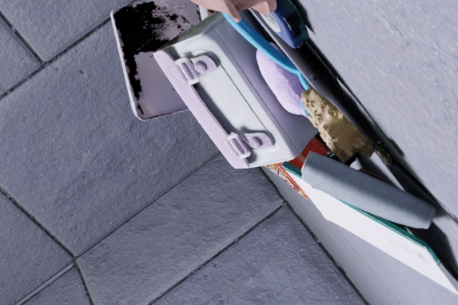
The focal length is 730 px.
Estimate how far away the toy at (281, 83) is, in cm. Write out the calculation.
Edge pixels: (262, 51), (305, 115)
True size ≈ 9.1 cm
Size in pixels = √((305 − 262)² + (115 − 51)²) = 77 px
Depth = focal length × true size ÷ size in pixels = 730 × 9.1 ÷ 77 = 86.3 cm
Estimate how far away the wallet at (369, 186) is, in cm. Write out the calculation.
Edge pixels: (302, 165), (432, 222)
True size ≈ 14.2 cm
Size in pixels = √((432 − 302)² + (222 − 165)²) = 142 px
Depth = focal length × true size ÷ size in pixels = 730 × 14.2 ÷ 142 = 73.0 cm
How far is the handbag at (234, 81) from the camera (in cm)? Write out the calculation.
Edge pixels: (186, 30), (284, 162)
True size ≈ 21.1 cm
Size in pixels = √((284 − 186)² + (162 − 30)²) = 164 px
Depth = focal length × true size ÷ size in pixels = 730 × 21.1 ÷ 164 = 93.9 cm
